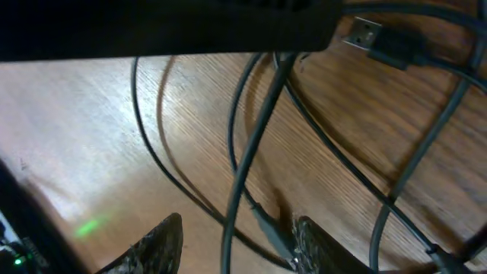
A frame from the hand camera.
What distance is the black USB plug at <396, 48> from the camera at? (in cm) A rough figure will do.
Approximately 11 cm
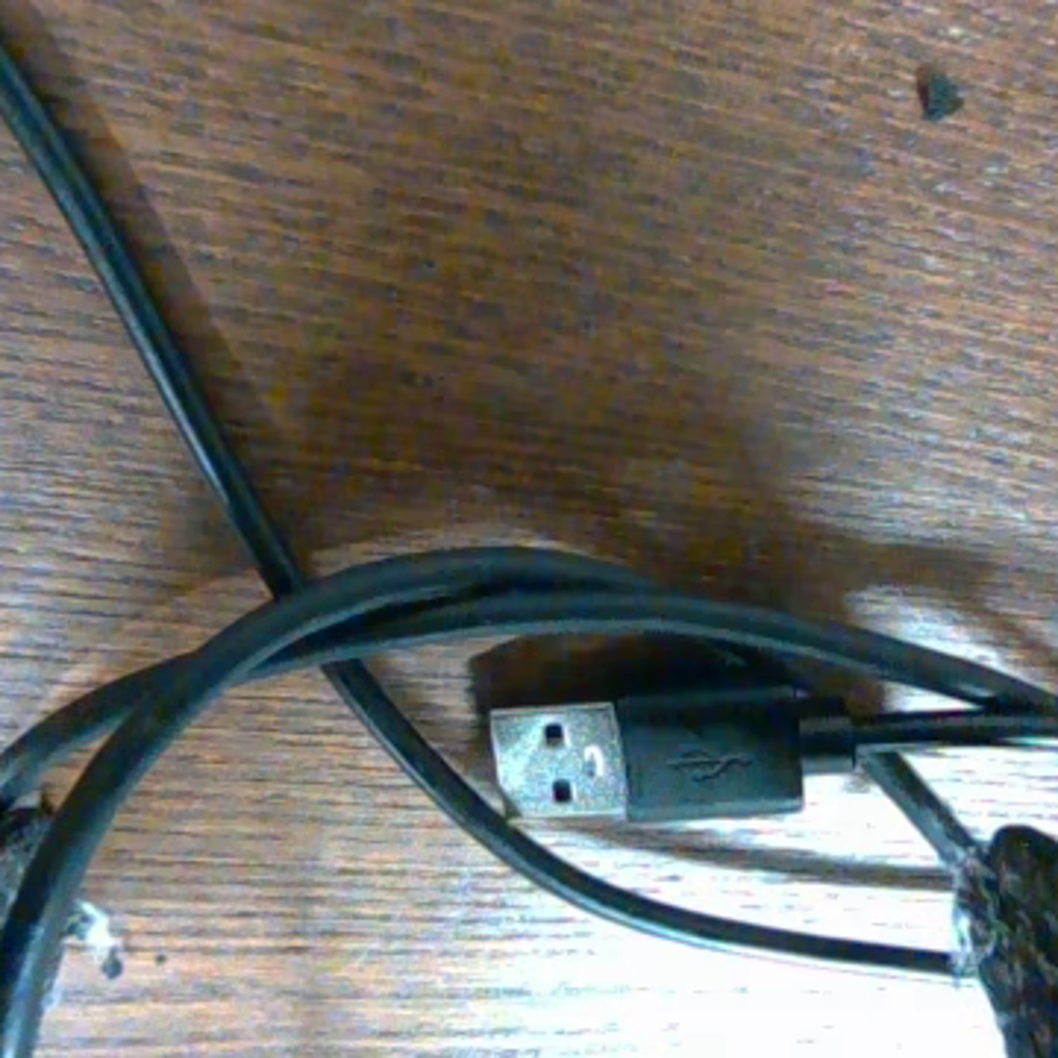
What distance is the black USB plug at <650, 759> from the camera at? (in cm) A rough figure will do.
Approximately 9 cm
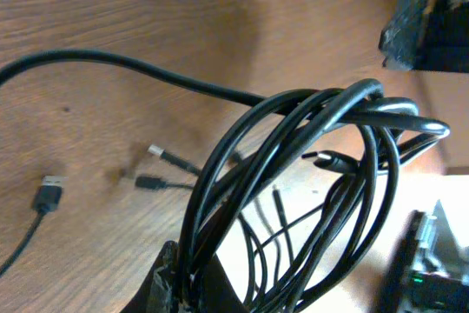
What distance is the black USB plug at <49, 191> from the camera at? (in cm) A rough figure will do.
Approximately 19 cm
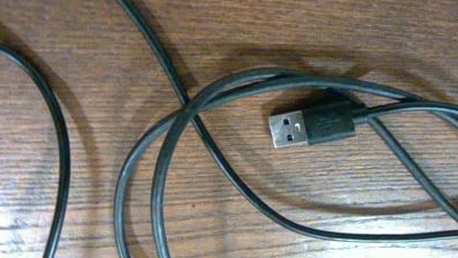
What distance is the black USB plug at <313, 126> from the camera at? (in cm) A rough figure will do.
Approximately 13 cm
